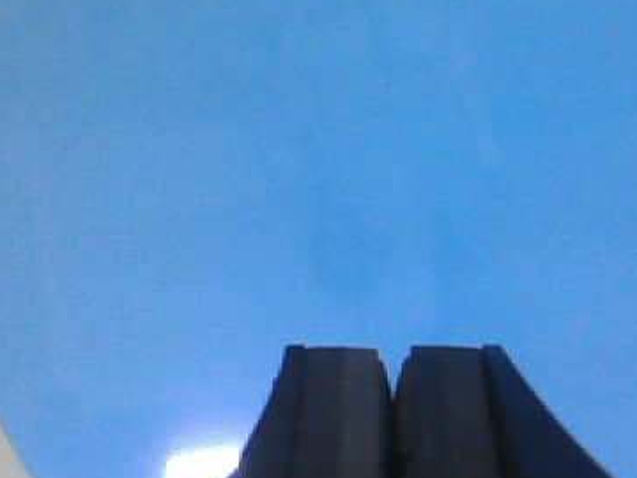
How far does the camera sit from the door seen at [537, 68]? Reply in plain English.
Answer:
Roughly 35.8 centimetres.
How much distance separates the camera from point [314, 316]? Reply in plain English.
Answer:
Estimated at 43.5 centimetres.
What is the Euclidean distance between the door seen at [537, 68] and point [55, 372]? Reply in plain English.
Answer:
28.8 centimetres or so.
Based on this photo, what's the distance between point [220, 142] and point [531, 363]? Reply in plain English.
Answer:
Just about 18.8 centimetres.
